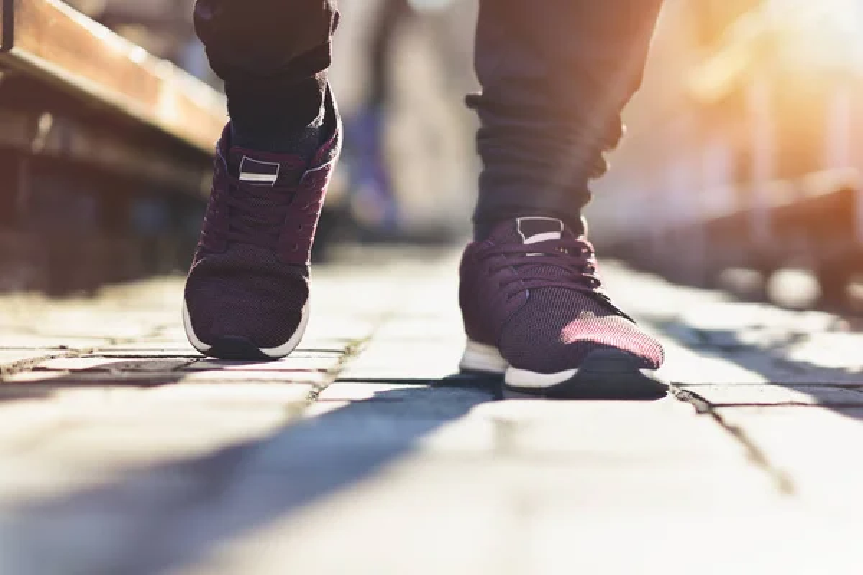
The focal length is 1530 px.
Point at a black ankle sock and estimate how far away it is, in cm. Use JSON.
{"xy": [279, 117], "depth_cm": 130.6}
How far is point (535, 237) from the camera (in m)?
1.28
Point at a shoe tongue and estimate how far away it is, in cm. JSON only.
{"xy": [265, 167], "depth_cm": 131.0}
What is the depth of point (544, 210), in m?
1.29
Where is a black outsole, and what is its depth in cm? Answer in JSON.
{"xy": [601, 381], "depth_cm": 115.0}
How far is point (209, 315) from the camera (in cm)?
130.5
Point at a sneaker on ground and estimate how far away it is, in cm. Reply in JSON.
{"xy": [258, 250], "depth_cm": 132.3}
